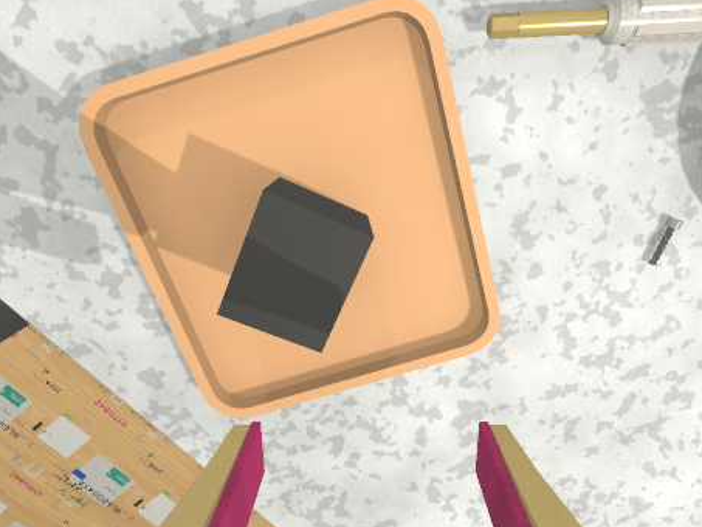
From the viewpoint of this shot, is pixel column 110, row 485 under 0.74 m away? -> no
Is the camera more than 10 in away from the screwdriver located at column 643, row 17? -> no
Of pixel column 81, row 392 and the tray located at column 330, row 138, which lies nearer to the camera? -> the tray located at column 330, row 138
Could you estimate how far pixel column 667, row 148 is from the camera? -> 196 mm
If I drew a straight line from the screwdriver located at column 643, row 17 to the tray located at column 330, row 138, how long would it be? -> 122 mm
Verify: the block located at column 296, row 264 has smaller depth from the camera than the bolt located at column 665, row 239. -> yes
